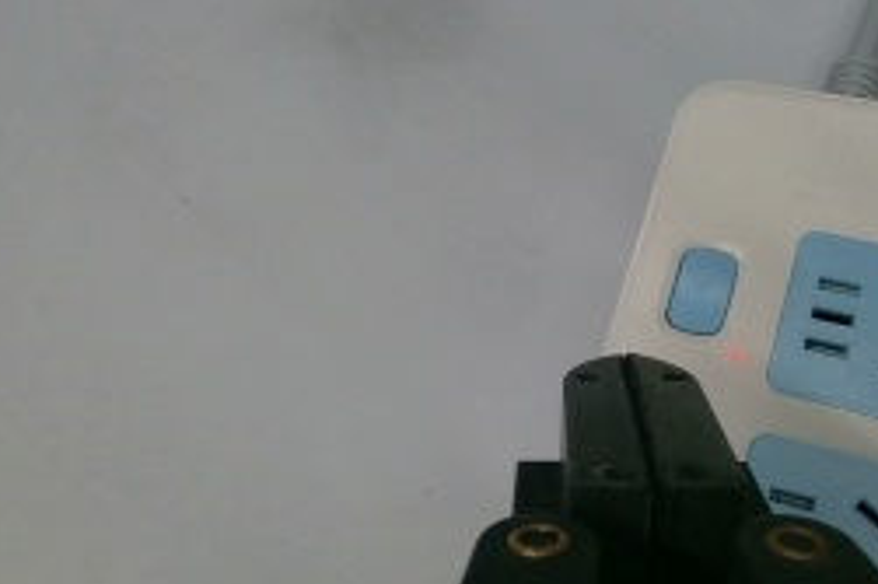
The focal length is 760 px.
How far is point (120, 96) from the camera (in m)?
0.232
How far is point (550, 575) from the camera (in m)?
0.062
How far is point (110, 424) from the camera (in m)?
0.197
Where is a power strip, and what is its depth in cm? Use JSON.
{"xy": [816, 288], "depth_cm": 14.4}
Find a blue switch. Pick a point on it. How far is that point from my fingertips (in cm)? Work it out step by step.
Where the fingertips would meet: at (604, 404), depth ≈ 11.2 cm
Blue switch: at (701, 292), depth ≈ 14.9 cm
Forward = object depth − fingertip depth = 14.9 − 11.2 = 3.7 cm
Right of the fingertips ≈ 2.2 cm
Down from the fingertips ≈ -2.0 cm
Distance = √(forward² + right² + down²) = √(3.7² + 2.2² + (-2.0)²) = 4.7 cm
